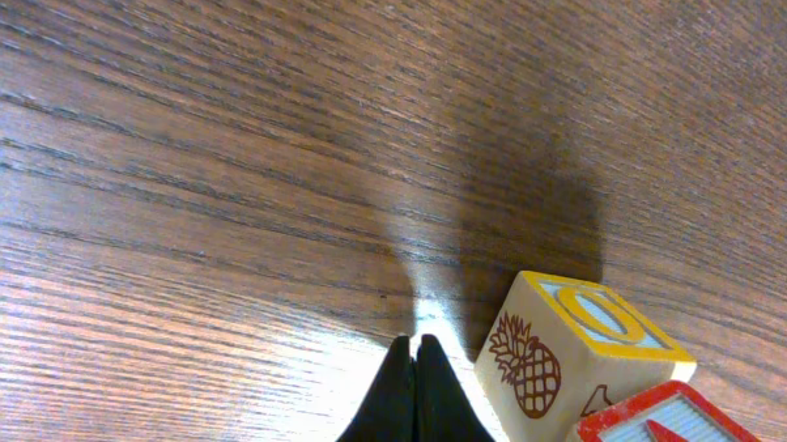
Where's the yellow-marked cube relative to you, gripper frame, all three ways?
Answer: Looks like 3.1 cm right, 1.1 cm up and 1.0 cm back.
